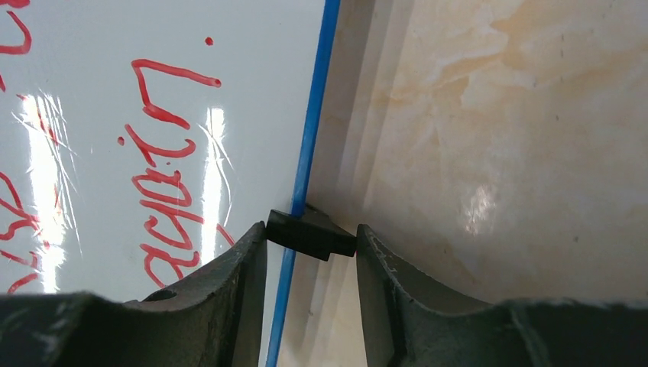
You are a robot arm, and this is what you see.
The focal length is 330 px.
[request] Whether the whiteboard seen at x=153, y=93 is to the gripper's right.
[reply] No
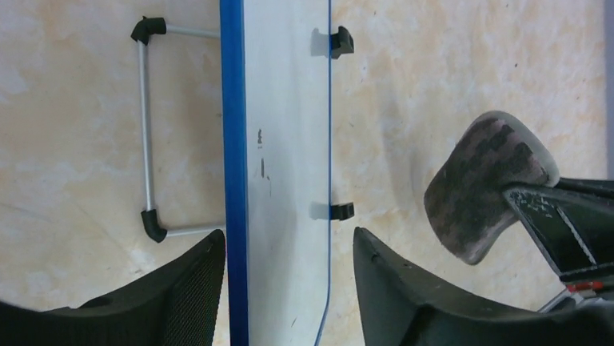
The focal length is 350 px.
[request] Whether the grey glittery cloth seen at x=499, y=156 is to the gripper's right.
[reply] Yes
